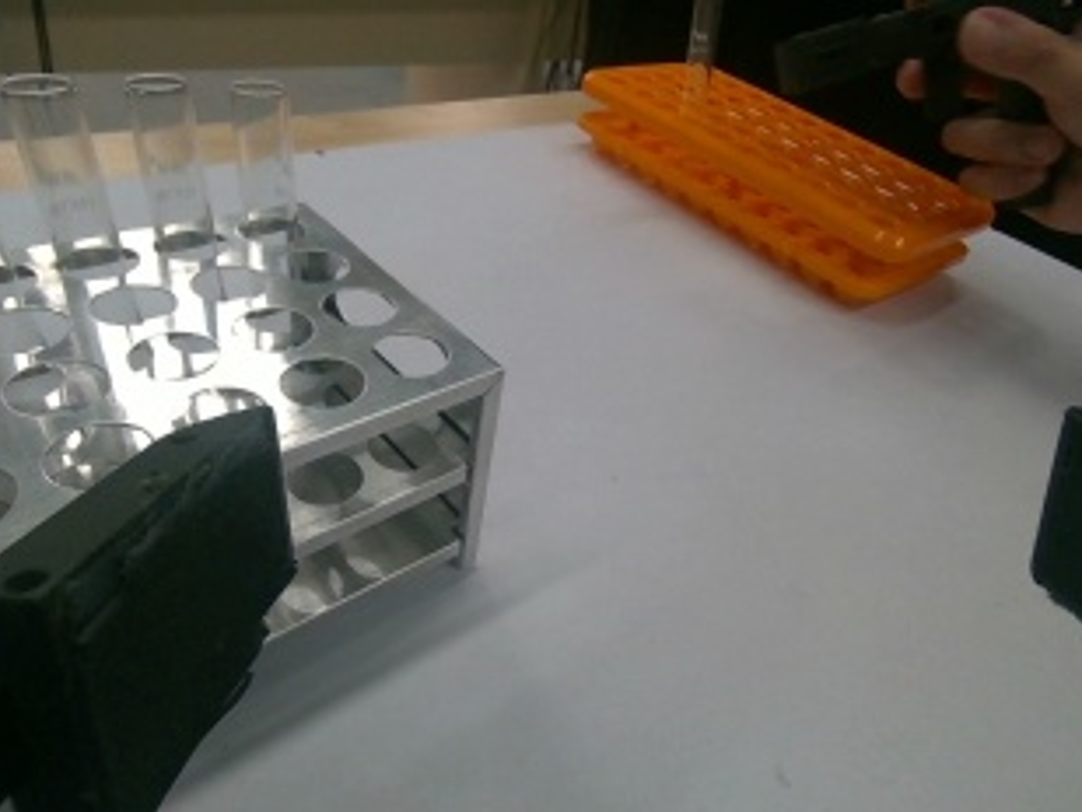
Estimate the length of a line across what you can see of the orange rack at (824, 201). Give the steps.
Actual span ≈ 24.4 cm
Edge pixels: (586, 86), (943, 265)
Span in the image = √((943 - 586)² + (265 - 86)²) = 399 px
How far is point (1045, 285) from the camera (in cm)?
49.0
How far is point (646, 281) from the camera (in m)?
0.390
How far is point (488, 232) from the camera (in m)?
0.398
